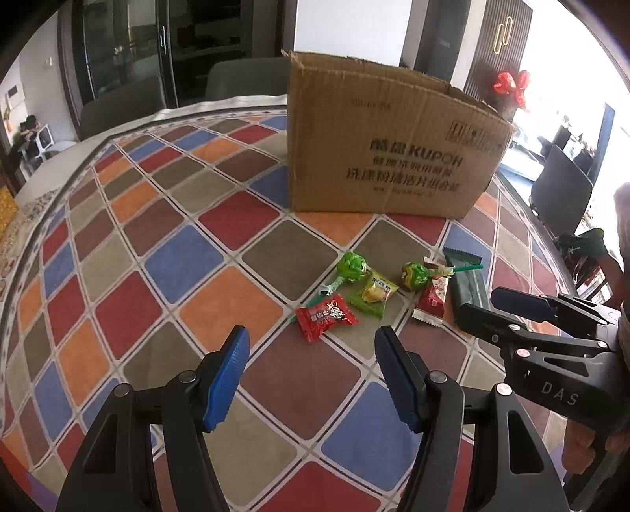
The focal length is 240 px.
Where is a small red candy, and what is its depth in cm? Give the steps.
Position in the image: (315, 319)
Edges: (300, 327), (348, 307)
Size in the image = √((348 − 300)² + (327 − 307)²) = 52 px
Actual size ≈ 4.0 cm
Depth = focal length × actual size ÷ size in the image = 240 × 4.0 ÷ 52 = 18.5 cm
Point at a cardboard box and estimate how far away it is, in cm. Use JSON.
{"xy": [381, 139], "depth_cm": 17.8}
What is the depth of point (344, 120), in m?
0.162
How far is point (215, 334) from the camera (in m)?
0.171
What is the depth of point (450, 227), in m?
0.264
